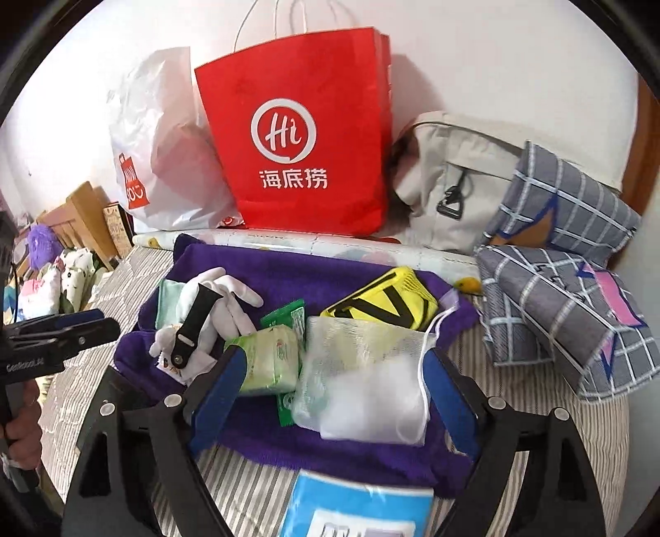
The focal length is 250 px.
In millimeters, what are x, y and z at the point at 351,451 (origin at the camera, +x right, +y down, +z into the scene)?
(12, 132, 164)

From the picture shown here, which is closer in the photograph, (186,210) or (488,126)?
(488,126)

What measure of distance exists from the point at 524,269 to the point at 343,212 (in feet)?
0.746

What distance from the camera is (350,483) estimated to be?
0.120m

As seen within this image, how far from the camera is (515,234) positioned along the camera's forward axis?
226 millimetres

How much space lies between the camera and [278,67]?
19.7 centimetres

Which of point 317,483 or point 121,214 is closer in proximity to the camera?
point 317,483

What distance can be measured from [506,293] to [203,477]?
1.097 ft

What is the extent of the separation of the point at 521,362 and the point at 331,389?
0.178 metres

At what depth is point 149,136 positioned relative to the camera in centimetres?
24.3

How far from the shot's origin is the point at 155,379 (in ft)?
0.728

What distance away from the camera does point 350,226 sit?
1.108 feet

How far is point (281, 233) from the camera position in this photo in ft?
1.038

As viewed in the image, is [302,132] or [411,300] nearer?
[411,300]

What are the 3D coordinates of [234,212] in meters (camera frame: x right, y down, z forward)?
(-0.174, -0.118, 0.404)

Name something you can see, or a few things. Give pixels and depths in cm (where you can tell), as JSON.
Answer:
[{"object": "white mesh bag", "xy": [363, 380]}, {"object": "purple towel", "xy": [289, 269], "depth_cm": 29.3}, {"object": "black strap", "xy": [194, 326], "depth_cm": 23.2}, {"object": "blue packet", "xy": [359, 508]}, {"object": "red paper bag", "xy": [301, 136], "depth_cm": 25.7}, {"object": "grey backpack", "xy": [454, 182], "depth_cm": 25.8}]

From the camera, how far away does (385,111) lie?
0.242 meters

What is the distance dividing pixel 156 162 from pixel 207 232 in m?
0.138
